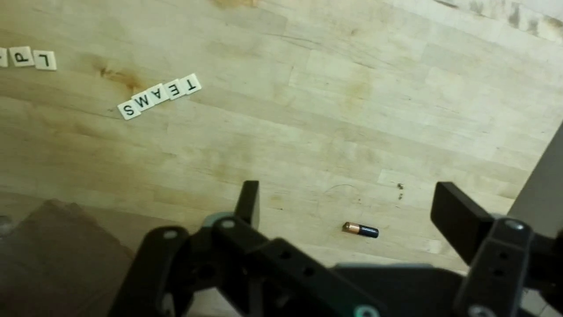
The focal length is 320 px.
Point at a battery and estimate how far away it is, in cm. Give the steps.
Pixel: (360, 230)
Endpoints: (343, 225), (378, 234)
Apparent size = √((378 − 343)² + (234 − 225)²) = 36 px
Actual size ≈ 5.3 cm
Depth = focal length × actual size ÷ apparent size = 320 × 5.3 ÷ 36 = 47.1 cm
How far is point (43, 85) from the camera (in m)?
0.34
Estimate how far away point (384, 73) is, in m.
0.39
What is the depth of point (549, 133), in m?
0.45
